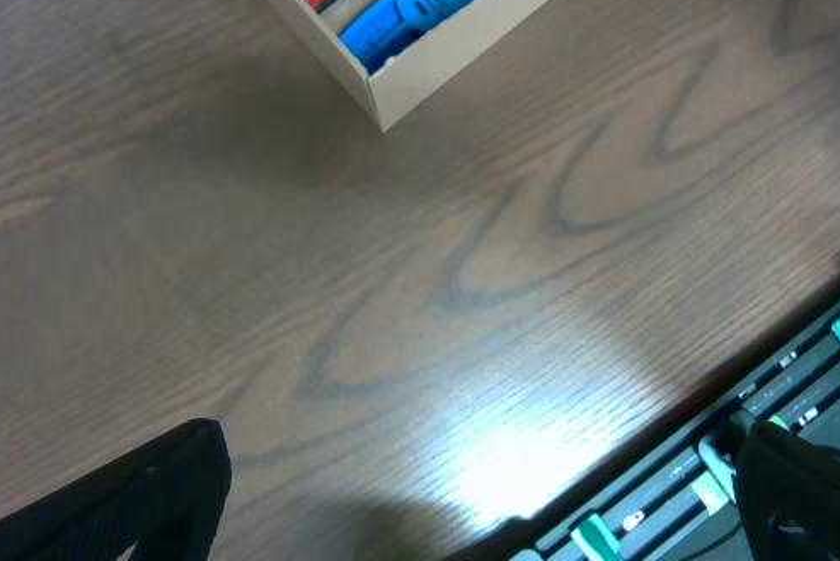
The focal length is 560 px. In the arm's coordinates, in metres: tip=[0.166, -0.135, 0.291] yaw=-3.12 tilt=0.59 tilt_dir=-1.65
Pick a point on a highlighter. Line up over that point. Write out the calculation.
Highlighter: at (430, 0)
Going straight down, the gripper lands at: (445, 356)
Gap right in the image: about -0.017 m
Gap up in the image: about 0.247 m
Image right, in the arm's axes = (cos(yaw), sin(yaw)) = (cos(-3.12), sin(-3.12)) = (-1.000, -0.022)
Image up, in the arm's axes = (-sin(yaw), cos(yaw)) = (0.022, -1.000)
Move = gap right * image right + gap up * image up = -0.017 * (-1.000, -0.022) + 0.247 * (0.022, -1.000) = (0.022, -0.247) m
New position = tip + move = (0.166, -0.135) + (0.022, -0.247) = (0.188, -0.382) m
Length of the move = sqrt(0.022^2 + (-0.247)^2) = 0.248 m
Already lined up (within 0.02 m)? 0.248 >= 0.02, so no
